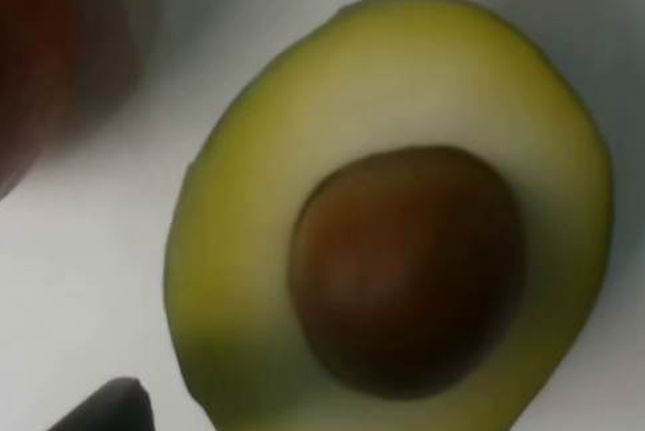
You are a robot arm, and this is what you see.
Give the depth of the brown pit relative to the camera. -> approximately 10.8 centimetres
